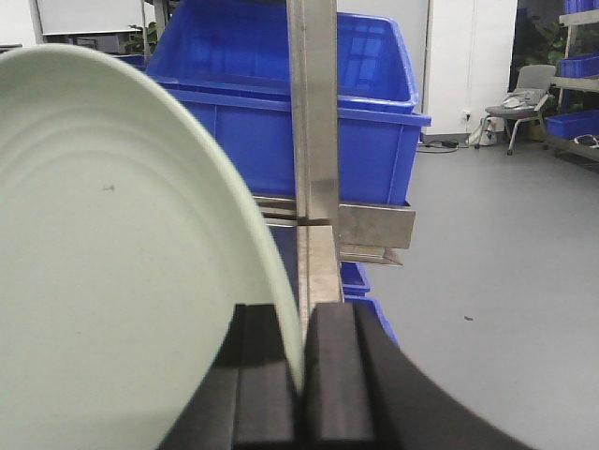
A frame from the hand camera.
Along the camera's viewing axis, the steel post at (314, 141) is 64 centimetres out.
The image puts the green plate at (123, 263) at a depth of 16 centimetres.
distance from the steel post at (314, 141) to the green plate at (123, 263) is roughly 49 centimetres
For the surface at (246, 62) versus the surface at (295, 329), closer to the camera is the surface at (295, 329).
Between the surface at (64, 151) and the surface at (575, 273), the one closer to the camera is the surface at (64, 151).
